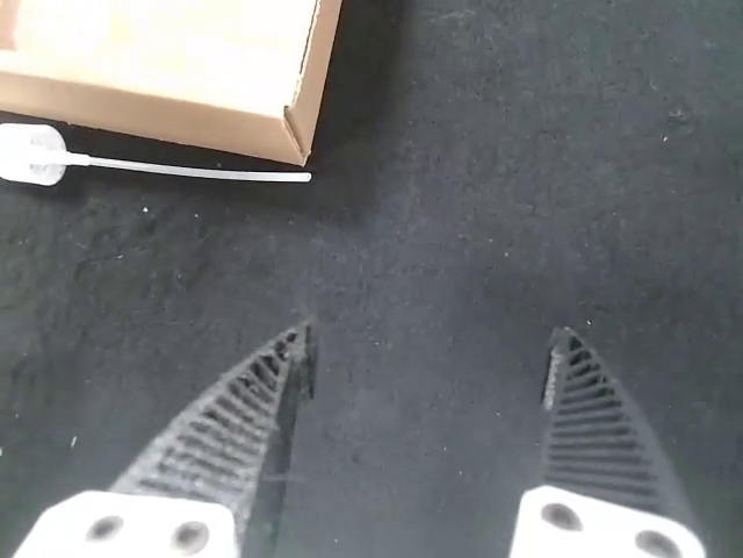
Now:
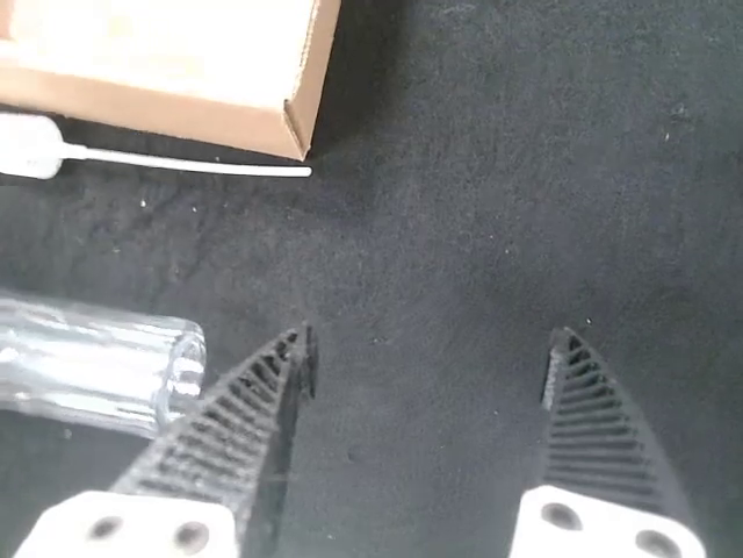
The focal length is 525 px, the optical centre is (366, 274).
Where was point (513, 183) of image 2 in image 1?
[512, 186]
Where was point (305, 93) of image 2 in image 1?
[306, 99]
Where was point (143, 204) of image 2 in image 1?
[145, 210]
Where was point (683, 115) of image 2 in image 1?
[680, 118]
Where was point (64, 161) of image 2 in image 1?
[67, 167]
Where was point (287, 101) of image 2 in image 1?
[287, 108]
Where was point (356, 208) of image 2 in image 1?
[357, 212]
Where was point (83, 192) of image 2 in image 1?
[86, 199]
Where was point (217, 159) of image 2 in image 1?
[219, 166]
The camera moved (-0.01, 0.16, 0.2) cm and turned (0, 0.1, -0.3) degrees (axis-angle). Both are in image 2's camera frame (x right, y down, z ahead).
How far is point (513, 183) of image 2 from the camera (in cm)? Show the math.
Match in image 1: (512, 186)
Lens distortion: small
Without the rotation = (512, 186) rotated by (0, -0.1, 0.3) degrees = (511, 187)
Shift in y = 187 - 183 = 4 px, too small to triangulate
Depth ~ 20.5 cm
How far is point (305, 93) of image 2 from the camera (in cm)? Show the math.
Match in image 1: (306, 99)
Lens distortion: small
Without the rotation = (306, 99) rotated by (0, -0.1, 0.3) degrees = (306, 99)
Shift in y = 99 - 93 = 6 px, too small to triangulate
Depth ~ 17.8 cm
